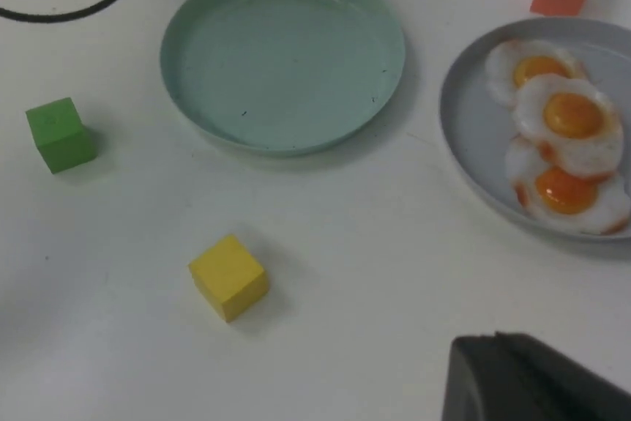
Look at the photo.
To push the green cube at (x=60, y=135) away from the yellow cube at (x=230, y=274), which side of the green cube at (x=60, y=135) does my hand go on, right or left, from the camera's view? right
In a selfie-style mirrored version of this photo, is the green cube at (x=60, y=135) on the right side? yes
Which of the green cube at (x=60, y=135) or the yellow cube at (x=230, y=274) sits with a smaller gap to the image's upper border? the green cube
